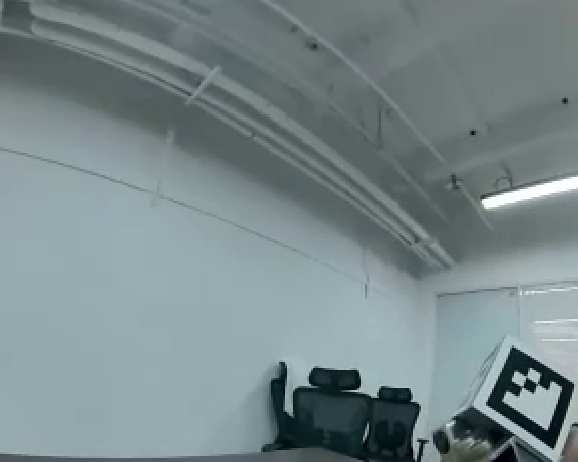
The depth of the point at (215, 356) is 1.81m.
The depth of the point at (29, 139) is 1.45m.
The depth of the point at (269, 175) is 2.70m.
